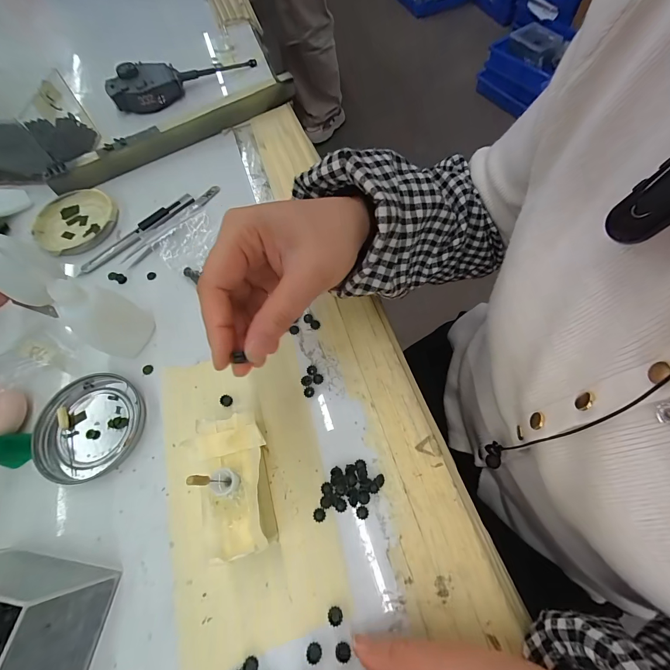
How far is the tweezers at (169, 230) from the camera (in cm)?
33.1
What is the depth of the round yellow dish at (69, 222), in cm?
33.9
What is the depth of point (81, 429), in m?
0.247
